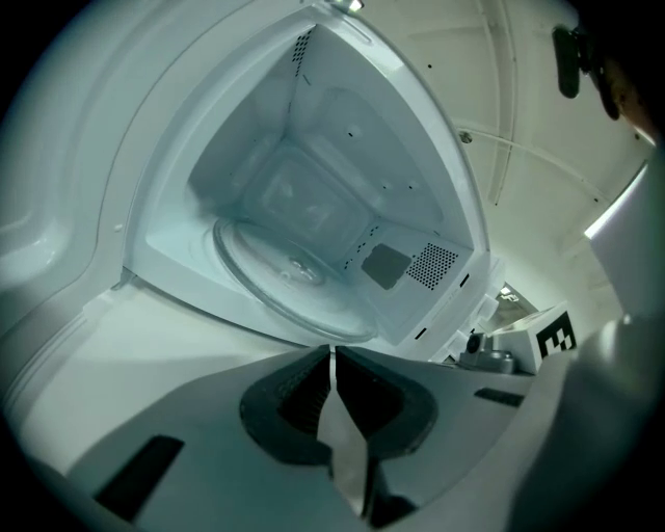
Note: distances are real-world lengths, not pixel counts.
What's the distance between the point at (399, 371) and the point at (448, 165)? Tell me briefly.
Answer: I get 15.4 centimetres.
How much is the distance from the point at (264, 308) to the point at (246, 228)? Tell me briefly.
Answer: Roughly 17.2 centimetres in a straight line.
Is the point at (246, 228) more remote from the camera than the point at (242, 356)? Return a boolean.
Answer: true
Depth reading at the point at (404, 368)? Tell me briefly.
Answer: It's roughly 6.7 centimetres from the lens.
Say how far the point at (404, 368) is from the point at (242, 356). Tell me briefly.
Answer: I'd say 11.7 centimetres.
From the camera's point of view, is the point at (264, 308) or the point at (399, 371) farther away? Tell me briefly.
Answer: That's the point at (264, 308).
